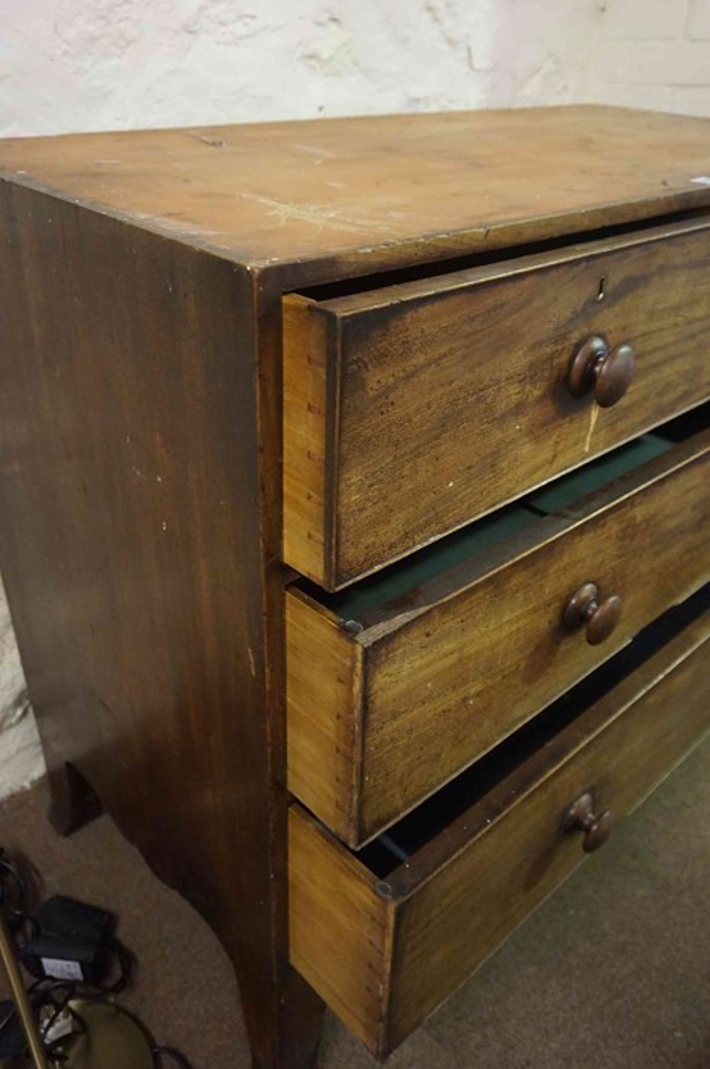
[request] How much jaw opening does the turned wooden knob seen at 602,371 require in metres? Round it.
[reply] Width-wise, the turned wooden knob seen at 602,371 comes in at 0.05 m.
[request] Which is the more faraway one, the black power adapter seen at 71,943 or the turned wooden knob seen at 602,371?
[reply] Between the black power adapter seen at 71,943 and the turned wooden knob seen at 602,371, the more distant from the lens is the black power adapter.
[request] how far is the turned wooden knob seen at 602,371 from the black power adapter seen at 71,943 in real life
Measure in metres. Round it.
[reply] A string stretched from the black power adapter seen at 71,943 to the turned wooden knob seen at 602,371 would measure 0.70 m.
